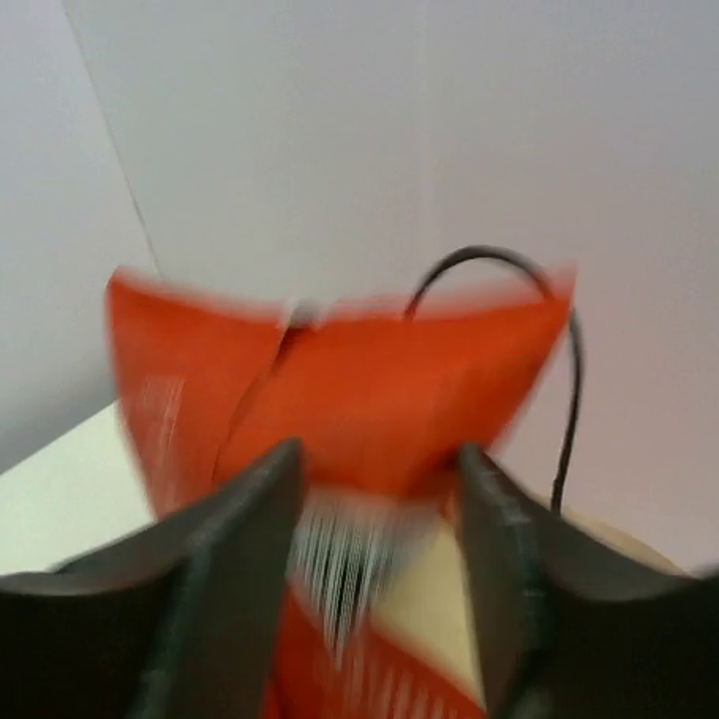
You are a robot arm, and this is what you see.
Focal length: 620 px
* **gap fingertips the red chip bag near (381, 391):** 17 mm
